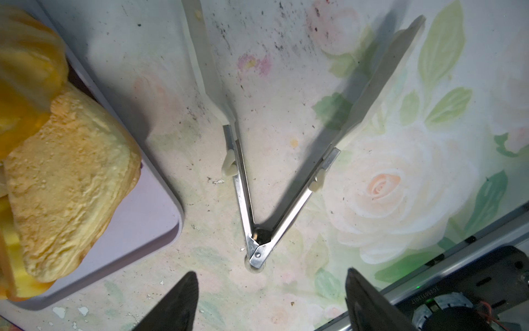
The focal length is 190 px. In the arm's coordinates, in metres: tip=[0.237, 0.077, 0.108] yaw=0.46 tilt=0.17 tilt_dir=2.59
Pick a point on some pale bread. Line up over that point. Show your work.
Pale bread: at (72, 170)
Going straight down, the gripper lands at: (275, 193)
Error right in the picture ~ -0.143 m
Error up in the picture ~ 0.037 m
Picture right, in the arm's axes = (cos(yaw), sin(yaw)) = (cos(0.46), sin(0.46)) = (0.896, 0.444)
Picture up, in the arm's axes = (-sin(yaw), cos(yaw)) = (-0.444, 0.896)
Move = error right * picture right + error up * picture up = -0.143 * (0.896, 0.444) + 0.037 * (-0.444, 0.896) = (-0.145, -0.030) m
Goal = tip + move = (0.237, 0.077) + (-0.145, -0.030) = (0.092, 0.047) m
Length of the move = sqrt((-0.145)**2 + (-0.030)**2) = 0.148 m
Lined up already (within 0.02 m)? 0.148 >= 0.02, so no
